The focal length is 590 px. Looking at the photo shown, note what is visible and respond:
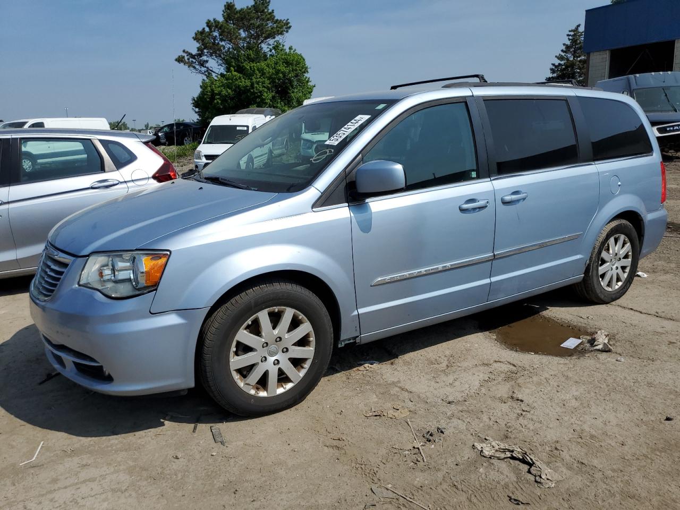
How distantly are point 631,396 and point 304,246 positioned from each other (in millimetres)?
2135

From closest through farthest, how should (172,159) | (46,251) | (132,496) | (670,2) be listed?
(132,496), (46,251), (172,159), (670,2)

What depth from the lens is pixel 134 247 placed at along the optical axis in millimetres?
3000

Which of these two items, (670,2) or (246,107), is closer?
(670,2)

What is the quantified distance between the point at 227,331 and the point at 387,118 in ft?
5.34

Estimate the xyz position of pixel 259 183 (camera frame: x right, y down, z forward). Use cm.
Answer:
(-49, -44, 364)

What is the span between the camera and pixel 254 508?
257cm

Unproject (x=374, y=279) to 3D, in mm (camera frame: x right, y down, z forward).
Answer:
(208, 148, 3549)

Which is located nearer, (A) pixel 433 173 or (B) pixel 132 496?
(B) pixel 132 496

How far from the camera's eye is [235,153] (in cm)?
446

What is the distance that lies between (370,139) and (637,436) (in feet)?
7.19

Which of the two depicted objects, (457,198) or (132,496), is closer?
(132,496)

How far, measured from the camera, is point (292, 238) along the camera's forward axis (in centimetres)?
324

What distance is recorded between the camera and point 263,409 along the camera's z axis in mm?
3283

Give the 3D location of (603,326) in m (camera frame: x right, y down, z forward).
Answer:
(2.08, 0.56, 4.66)

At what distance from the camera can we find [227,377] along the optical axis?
3135 mm

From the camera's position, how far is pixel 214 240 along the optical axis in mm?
3049

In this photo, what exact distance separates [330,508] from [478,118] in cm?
270

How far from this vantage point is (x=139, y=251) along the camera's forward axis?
2986mm

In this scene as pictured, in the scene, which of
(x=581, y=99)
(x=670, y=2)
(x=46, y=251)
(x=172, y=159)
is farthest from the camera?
(x=670, y=2)

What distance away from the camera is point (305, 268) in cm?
326

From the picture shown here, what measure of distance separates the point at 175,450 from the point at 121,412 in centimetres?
59

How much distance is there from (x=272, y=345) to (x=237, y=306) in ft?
1.05
